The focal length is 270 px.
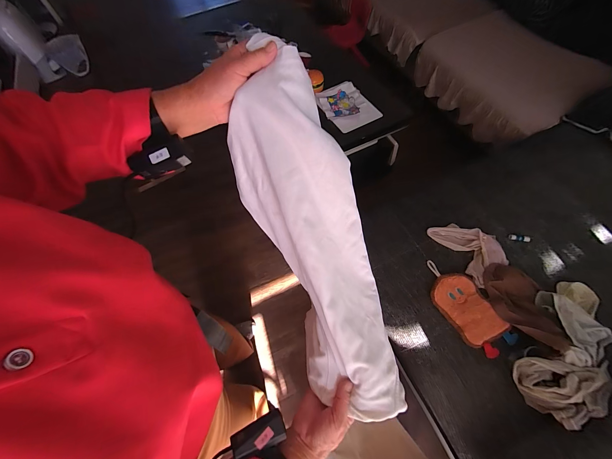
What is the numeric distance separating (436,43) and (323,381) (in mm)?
1866

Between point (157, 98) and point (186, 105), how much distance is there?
3.2 centimetres

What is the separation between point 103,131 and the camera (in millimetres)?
293

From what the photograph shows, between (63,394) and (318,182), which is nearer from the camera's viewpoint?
(63,394)

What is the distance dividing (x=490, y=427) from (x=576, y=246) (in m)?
0.653

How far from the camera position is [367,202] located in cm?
100.4

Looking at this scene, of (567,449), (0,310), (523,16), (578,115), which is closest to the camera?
(0,310)

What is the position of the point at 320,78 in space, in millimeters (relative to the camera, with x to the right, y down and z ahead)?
(64, -688, 1221)

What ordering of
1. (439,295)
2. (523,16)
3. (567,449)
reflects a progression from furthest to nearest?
(523,16), (439,295), (567,449)

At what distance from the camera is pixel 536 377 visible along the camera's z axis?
0.653 meters

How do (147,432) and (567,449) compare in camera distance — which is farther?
(567,449)

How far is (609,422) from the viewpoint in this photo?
587 millimetres

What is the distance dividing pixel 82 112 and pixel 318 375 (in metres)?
0.456

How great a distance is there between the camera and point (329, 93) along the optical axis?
1.257m

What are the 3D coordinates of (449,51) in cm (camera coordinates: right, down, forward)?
(80.4, -99.5, 149.7)

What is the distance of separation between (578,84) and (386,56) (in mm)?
1038

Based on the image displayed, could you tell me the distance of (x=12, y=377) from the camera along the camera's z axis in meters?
0.145

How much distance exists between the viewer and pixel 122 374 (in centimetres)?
19.3

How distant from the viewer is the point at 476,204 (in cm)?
94.5

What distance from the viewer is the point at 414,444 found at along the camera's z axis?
794 mm

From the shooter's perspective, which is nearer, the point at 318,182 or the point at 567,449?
the point at 318,182

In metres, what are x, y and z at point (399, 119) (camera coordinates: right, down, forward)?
(0.395, -0.465, 1.128)

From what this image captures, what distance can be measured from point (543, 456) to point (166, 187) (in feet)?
6.005
